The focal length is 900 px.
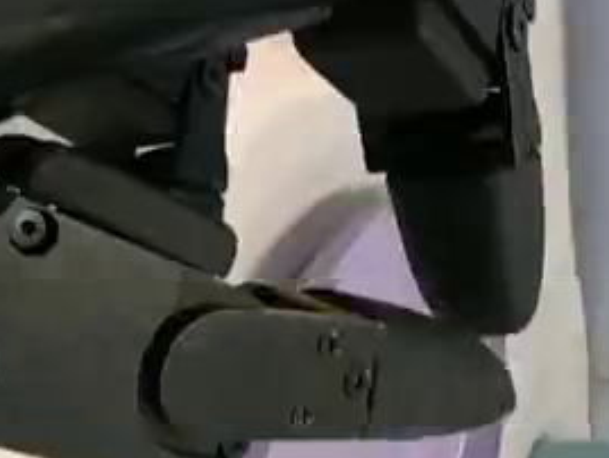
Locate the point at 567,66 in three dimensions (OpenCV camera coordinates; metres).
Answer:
(0.173, -0.107, 0.574)

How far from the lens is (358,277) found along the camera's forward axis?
33.7cm

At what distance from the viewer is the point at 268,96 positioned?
0.29m

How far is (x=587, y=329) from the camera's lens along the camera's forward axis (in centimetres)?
64.5

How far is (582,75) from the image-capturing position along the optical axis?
57.3 cm

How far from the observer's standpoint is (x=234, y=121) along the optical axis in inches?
10.92

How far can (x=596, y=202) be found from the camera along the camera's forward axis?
1.975ft

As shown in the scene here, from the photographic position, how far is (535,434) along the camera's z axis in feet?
1.85

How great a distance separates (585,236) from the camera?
0.62 m

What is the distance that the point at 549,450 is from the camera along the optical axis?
55.1 cm
